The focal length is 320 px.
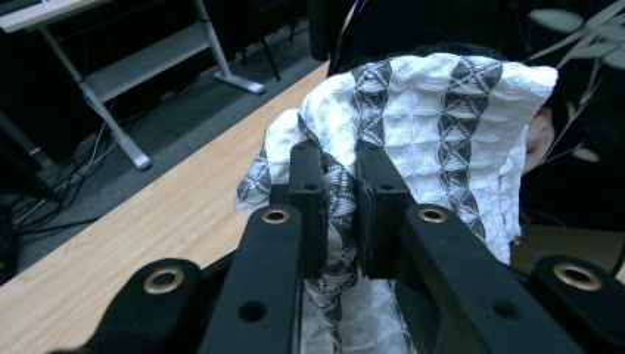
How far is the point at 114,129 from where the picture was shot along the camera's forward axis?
5.576 ft

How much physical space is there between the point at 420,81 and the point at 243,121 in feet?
1.404

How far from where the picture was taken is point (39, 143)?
1636mm

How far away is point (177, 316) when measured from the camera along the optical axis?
0.052m

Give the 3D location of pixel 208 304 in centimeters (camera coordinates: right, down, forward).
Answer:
(-2.2, 2.7, 6.7)

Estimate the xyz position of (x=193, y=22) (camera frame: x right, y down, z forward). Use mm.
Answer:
(-704, -921, 1893)

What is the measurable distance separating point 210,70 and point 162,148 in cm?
81.2

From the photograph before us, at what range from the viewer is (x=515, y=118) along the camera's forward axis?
113 mm

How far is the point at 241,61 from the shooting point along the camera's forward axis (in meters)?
2.295

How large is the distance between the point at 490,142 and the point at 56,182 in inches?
79.24

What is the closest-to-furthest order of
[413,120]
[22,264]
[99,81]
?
[413,120]
[22,264]
[99,81]

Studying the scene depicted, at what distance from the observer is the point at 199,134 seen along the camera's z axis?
170.3 cm

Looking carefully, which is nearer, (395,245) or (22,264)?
(395,245)

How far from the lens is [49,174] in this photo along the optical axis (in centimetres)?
166.7

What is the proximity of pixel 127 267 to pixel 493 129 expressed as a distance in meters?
0.369

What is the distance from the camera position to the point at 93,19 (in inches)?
60.63

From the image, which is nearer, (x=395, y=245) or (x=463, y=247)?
(x=463, y=247)

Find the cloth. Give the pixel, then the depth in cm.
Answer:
(442, 103), 11.7 cm
